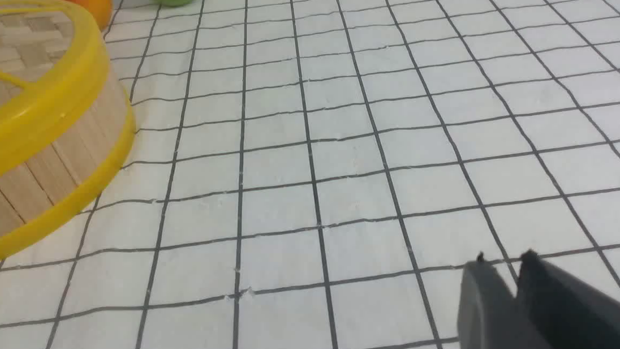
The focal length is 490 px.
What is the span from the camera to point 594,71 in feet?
1.220

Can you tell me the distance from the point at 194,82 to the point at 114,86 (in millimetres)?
89

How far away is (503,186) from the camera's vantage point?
29.6 centimetres

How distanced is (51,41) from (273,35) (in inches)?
8.06

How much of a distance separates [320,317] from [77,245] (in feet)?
0.520

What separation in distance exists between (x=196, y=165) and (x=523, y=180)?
21.4 cm

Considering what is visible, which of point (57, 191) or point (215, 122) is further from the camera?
point (215, 122)

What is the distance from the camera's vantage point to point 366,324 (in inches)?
9.42

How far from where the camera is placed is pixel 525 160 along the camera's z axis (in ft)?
1.017

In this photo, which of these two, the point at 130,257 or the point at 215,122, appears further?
the point at 215,122

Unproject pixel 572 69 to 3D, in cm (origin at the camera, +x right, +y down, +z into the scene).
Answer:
(20.2, -8.1, 37.6)

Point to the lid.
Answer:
(8, 48)

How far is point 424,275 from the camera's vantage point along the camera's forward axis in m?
0.257

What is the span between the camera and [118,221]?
1.017ft

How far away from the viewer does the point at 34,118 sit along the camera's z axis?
0.276 metres

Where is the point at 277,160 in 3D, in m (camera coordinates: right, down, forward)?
(-0.022, -0.010, 0.337)

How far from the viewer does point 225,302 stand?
0.258 meters

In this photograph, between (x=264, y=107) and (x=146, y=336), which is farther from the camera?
(x=264, y=107)
